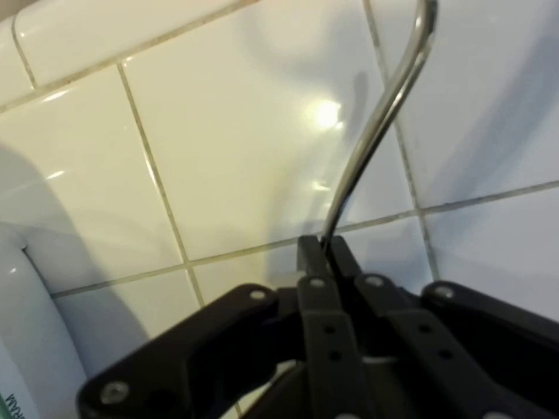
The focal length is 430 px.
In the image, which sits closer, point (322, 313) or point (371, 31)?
point (322, 313)

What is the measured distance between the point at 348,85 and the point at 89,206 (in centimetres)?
14.7

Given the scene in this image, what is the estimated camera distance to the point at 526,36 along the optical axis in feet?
0.539

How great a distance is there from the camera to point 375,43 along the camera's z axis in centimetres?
17.5

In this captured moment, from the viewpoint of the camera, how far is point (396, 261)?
196mm

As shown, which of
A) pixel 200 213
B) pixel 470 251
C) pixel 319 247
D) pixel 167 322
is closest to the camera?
pixel 319 247

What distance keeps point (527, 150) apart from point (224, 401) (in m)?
0.147

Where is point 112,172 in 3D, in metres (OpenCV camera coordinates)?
(-0.087, -0.019, 0.217)

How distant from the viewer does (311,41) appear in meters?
0.180

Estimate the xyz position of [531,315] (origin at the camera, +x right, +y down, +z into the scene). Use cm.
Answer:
(6.4, 2.7, 11.4)

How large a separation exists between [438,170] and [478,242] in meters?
0.035

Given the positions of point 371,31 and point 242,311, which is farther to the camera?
point 371,31

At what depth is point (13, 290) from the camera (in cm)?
21.2

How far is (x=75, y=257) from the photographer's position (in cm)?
23.5

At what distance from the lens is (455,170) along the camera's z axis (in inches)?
7.13

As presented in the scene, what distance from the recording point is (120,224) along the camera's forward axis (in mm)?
224

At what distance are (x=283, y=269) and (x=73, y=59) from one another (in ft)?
0.483
